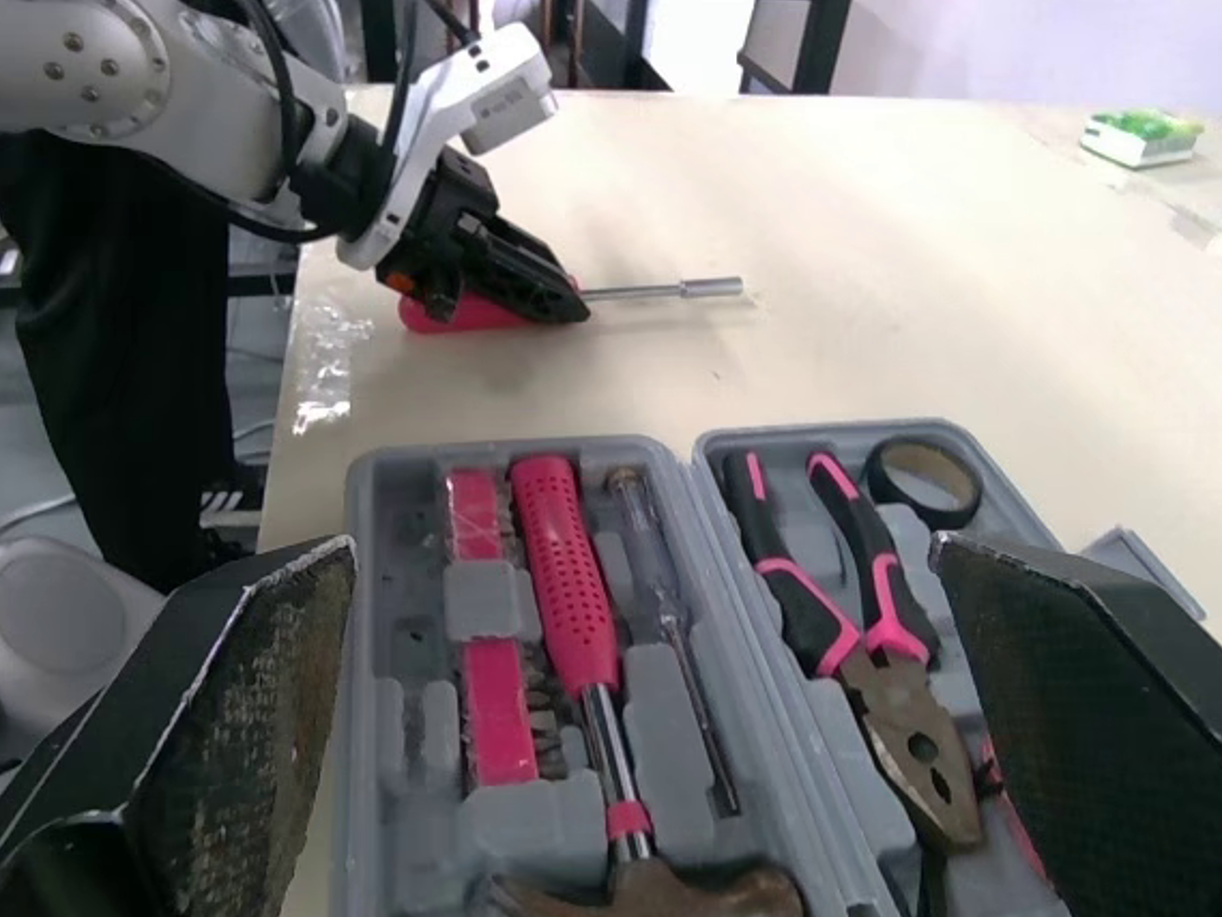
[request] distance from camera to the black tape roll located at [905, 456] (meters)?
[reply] approximately 0.331 m
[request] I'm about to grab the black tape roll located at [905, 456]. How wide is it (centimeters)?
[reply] approximately 4.4 cm
